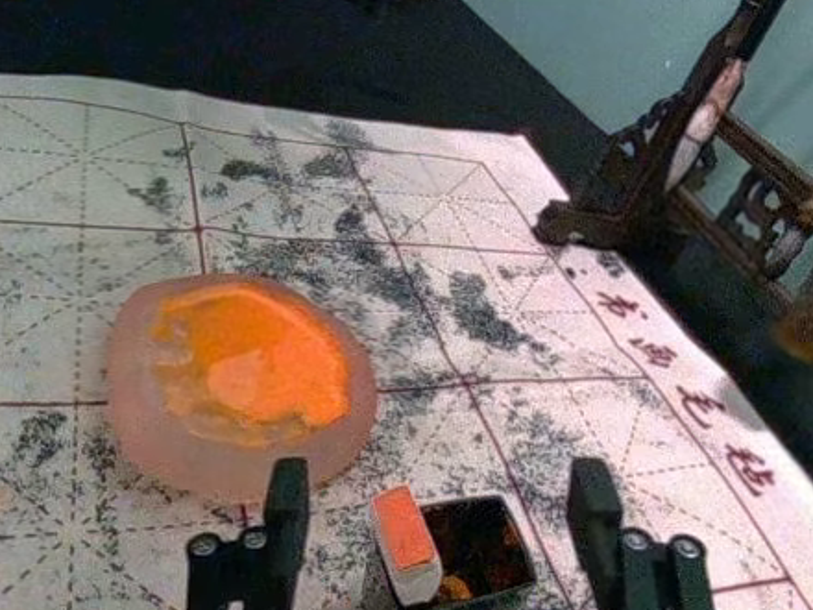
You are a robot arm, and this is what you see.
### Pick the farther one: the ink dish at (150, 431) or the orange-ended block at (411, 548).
The ink dish

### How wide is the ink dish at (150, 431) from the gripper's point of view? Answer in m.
0.091 metres

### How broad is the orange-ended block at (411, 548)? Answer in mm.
11 millimetres

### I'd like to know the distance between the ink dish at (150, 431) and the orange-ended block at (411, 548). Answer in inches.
4.3 inches

